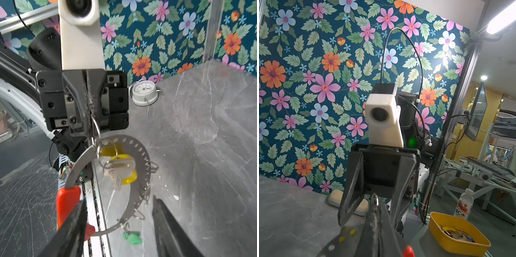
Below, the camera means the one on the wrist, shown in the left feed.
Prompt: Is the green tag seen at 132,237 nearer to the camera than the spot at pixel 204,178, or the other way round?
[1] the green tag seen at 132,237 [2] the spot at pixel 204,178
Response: 1

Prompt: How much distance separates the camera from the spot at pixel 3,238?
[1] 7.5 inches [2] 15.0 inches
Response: 2

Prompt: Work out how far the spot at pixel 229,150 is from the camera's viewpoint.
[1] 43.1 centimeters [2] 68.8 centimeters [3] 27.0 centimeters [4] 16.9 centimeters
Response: 1

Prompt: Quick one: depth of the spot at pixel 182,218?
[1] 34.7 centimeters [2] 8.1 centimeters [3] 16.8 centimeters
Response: 1

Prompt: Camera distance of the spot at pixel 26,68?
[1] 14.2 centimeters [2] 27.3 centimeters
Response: 2

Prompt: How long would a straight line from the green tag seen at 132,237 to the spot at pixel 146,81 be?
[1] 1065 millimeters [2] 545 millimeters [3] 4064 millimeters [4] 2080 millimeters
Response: 2

